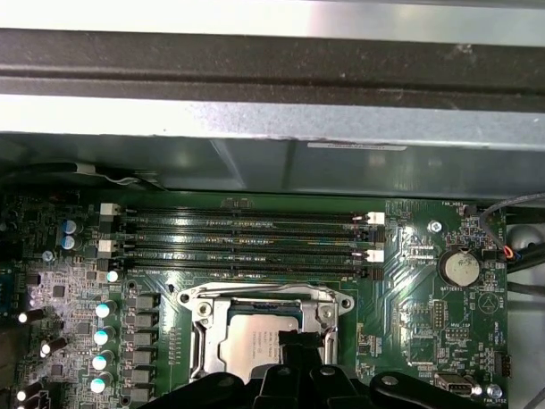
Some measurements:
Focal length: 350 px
further back: the surface at (8, 229) or the surface at (430, 188): surface at (8, 229)
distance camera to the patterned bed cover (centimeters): Not visible.
the silvery cpu cover distance to camera (centimeters): 20.2
